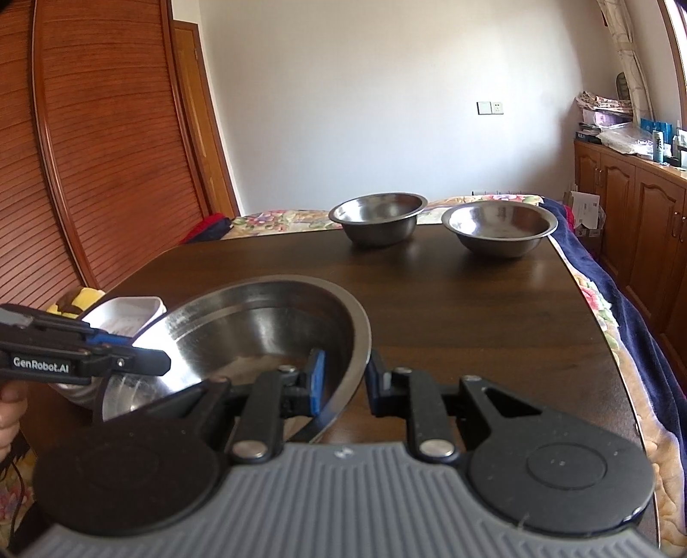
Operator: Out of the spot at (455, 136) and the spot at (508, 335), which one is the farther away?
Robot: the spot at (455, 136)
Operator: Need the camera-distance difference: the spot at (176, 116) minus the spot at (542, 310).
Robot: 0.899 m
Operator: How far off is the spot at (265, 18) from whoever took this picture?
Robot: 1.609 m
